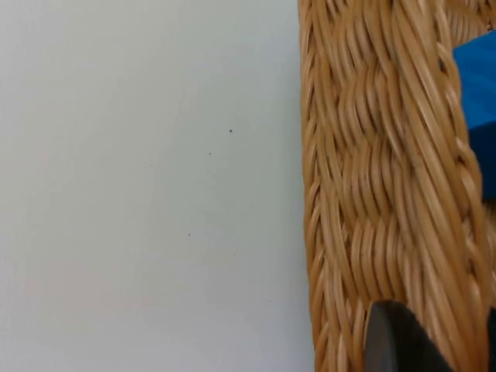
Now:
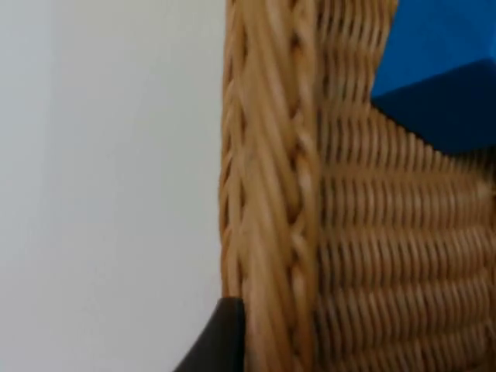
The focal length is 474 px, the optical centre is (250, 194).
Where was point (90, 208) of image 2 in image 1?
[78, 78]
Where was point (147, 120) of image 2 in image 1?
[122, 37]
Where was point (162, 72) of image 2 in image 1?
[136, 12]
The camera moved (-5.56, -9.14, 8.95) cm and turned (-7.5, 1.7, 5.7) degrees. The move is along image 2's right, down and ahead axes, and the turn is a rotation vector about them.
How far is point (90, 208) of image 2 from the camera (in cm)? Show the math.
Match in image 1: (78, 78)
Lens distortion: small
Corrected for the turn = (78, 78) rotated by (7.5, -1.7, -5.7) degrees = (40, 28)
Disparity in y = 28 - 208 = -180 px
Pixels from centre = 28 - 194 = -166 px
Depth = (focal length * move down - pixels from centre * move ahead) / disparity = (474 * (-9.14) - (-166) * 8.95) / (-180) = (-4332.36 - (-1485.7)) / (-180) = -2846.66 / (-180) = 15.8 cm
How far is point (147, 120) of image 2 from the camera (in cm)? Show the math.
Match in image 1: (122, 37)
Lens distortion: small
Corrected for the turn = (122, 37) rotated by (7.5, -1.7, -5.7) degrees = (80, -22)
Disparity in y = -22 - 120 = -142 px
Pixels from centre = -22 - 194 = -216 px
Depth = (focal length * move down - pixels from centre * move ahead) / disparity = (474 * (-9.14) - (-216) * 8.95) / (-142) = (-4332.36 - (-1933.2)) / (-142) = -2399.16 / (-142) = 16.9 cm
